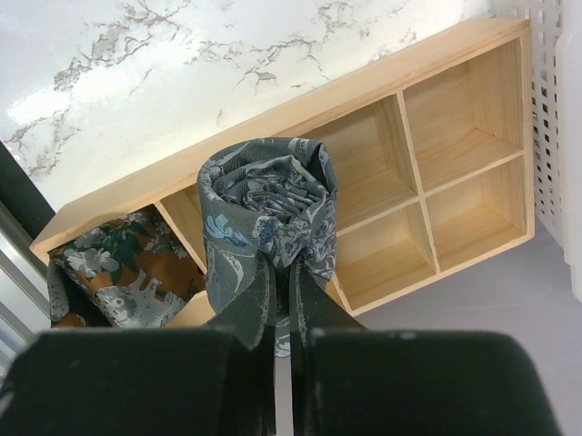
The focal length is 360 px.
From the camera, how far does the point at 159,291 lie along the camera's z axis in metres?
0.207

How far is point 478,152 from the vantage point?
9.84 inches

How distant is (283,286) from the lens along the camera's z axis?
12.8 centimetres

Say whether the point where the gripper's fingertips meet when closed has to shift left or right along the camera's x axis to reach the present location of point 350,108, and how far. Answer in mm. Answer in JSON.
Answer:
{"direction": "right", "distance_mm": 36}

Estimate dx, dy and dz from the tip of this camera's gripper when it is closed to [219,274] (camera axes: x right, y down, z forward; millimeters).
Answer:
(-30, 5, 13)

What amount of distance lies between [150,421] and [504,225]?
31.7 centimetres

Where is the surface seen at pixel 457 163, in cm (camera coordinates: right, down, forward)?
(11.9, -3.9, 24.9)

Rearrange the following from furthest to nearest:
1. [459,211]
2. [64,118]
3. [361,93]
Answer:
[459,211]
[64,118]
[361,93]

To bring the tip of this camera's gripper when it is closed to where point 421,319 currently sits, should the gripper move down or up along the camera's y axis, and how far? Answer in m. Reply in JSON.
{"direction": "down", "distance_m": 0.066}

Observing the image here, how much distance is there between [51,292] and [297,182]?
15.1 cm

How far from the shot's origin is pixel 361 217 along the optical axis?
242mm

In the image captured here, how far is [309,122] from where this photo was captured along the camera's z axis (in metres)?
0.201

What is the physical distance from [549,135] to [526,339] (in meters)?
0.153

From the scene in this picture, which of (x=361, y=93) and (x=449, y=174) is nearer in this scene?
(x=361, y=93)

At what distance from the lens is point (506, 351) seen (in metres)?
0.033

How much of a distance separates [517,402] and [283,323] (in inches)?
4.10

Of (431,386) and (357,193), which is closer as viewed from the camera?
(431,386)

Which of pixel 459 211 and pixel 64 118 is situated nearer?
pixel 64 118

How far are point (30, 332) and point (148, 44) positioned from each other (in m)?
0.245

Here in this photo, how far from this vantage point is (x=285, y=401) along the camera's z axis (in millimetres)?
286

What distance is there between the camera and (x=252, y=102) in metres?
0.237

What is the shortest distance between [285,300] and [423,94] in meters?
0.197

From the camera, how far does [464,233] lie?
295 mm

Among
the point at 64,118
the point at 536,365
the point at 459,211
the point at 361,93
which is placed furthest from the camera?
the point at 459,211

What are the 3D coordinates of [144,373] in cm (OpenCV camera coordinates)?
(-1.3, 1.4, 3.1)

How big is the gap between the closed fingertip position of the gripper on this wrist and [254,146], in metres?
0.066

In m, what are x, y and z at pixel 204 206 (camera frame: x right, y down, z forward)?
(-0.037, -0.005, 0.156)
